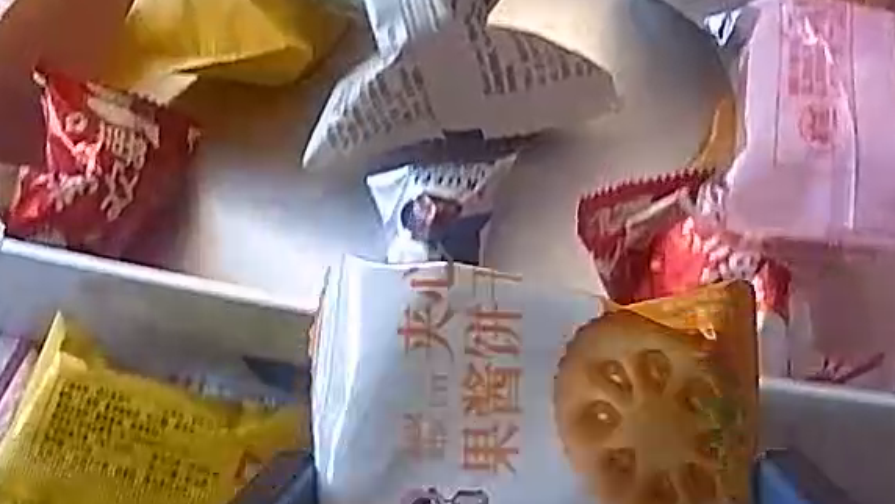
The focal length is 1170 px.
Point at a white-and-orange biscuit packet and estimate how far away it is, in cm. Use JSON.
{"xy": [499, 428], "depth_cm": 13.9}
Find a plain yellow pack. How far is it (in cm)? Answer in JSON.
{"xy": [213, 10], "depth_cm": 30.0}
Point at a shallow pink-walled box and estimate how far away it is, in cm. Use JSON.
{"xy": [665, 60], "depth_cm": 31.8}
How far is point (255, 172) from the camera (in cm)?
31.1
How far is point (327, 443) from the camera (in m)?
0.138
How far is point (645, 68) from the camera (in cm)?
31.7
